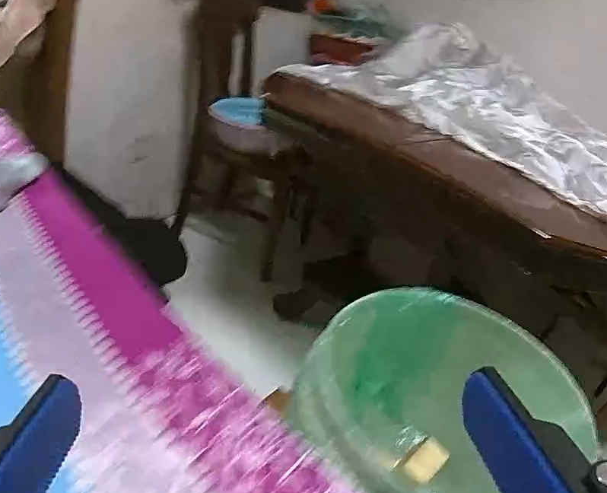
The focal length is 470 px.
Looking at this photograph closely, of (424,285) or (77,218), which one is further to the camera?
(424,285)

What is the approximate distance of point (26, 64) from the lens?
130.1 centimetres

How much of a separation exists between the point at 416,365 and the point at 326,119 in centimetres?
53.7

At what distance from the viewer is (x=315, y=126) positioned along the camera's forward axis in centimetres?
86.0

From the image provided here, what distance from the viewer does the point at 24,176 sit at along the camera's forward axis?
0.404 m

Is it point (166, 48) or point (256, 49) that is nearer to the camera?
point (166, 48)

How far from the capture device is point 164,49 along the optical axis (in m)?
1.488

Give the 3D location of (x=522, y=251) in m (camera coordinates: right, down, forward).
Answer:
(0.330, 0.007, 0.650)

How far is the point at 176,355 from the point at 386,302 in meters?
0.198

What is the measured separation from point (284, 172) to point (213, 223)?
0.587 metres

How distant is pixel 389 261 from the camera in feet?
4.756

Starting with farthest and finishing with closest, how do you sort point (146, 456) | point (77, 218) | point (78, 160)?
1. point (78, 160)
2. point (77, 218)
3. point (146, 456)

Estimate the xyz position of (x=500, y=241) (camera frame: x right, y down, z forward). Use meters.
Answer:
(0.302, -0.008, 0.673)

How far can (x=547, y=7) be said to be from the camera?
4.928 feet

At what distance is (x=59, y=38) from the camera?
1186 mm

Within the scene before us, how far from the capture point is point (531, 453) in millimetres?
77

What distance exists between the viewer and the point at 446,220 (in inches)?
28.58

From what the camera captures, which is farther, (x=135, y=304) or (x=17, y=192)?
(x=17, y=192)

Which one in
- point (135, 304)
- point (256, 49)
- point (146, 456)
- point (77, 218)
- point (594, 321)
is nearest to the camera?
point (146, 456)

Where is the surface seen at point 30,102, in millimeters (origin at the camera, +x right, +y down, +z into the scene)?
(-943, -509, 1366)

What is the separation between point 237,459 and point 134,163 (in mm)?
1588

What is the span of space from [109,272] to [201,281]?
1261 mm

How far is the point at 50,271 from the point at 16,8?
4.157ft
